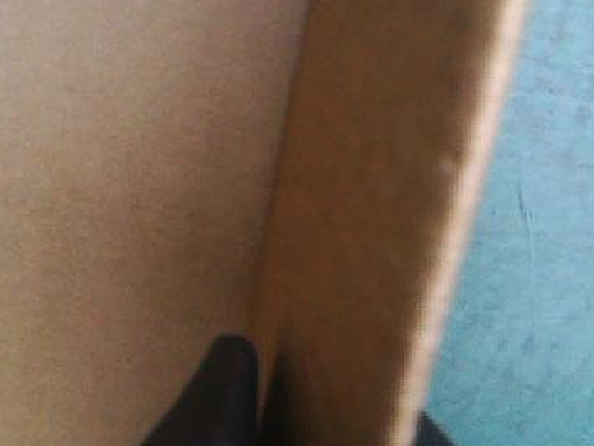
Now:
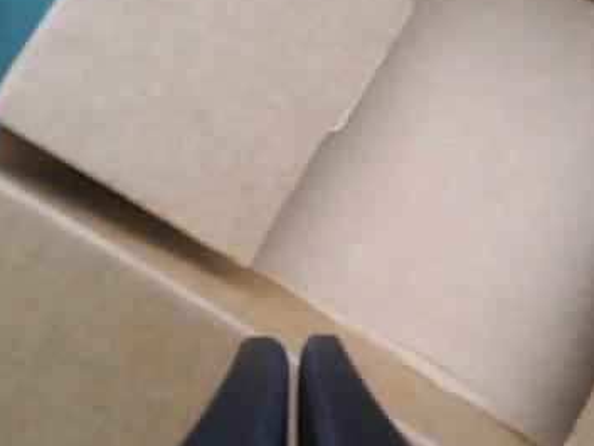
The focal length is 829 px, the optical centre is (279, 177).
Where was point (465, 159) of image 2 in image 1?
out of view
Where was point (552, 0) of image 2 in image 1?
out of view
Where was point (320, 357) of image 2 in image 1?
on the gripper
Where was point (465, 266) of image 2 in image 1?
out of view
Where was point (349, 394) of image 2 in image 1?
on the gripper
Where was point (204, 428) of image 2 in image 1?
on the gripper
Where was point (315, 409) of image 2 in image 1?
on the gripper
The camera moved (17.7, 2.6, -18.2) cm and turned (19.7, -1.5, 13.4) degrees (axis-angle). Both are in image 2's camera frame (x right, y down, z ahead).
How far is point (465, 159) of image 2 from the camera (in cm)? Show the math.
Same point in image 1: out of view, so can't triangulate
Depth ≈ 35.3 cm
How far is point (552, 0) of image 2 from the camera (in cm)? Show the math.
Same point in image 1: out of view, so can't triangulate
Depth ≈ 36.8 cm
